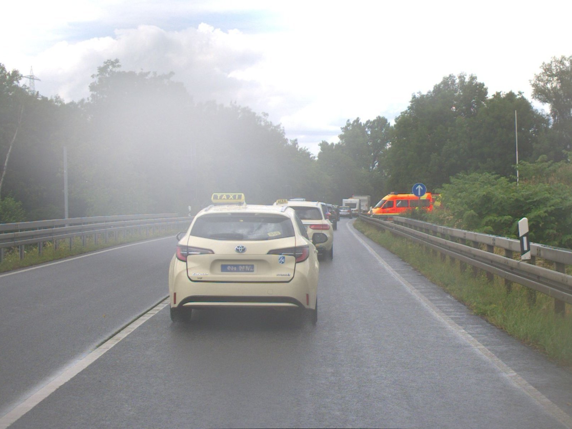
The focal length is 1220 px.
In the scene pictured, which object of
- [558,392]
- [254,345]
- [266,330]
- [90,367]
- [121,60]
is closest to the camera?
[558,392]

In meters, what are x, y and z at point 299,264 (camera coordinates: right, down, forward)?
(0.15, 0.55, 13.61)

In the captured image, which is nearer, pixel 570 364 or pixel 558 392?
pixel 558 392

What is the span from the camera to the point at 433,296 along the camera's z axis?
19.5m

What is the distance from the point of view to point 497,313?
53.0 ft

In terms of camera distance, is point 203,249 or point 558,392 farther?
point 203,249

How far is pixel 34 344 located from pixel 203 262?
2.07 meters

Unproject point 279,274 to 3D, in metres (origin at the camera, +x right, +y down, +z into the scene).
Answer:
(-0.07, 0.66, 13.56)

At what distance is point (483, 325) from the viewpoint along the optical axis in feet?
49.3

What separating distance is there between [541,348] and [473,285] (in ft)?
27.9

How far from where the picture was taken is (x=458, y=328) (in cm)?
1475

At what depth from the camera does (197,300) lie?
1354cm

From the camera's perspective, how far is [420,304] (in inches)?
707

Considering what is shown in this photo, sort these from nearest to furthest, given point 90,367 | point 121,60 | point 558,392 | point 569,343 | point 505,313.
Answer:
point 558,392 → point 90,367 → point 569,343 → point 505,313 → point 121,60

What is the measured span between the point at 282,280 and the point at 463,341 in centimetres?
208

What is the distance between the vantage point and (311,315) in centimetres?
1379

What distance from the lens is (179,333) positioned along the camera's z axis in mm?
13608

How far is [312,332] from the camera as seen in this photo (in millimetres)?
13732

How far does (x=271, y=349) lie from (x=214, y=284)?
1287 millimetres

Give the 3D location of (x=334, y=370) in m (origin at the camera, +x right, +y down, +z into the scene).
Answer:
(0.44, 1.39, 11.04)

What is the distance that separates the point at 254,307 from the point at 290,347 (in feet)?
1.90

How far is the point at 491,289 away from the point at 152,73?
5743cm
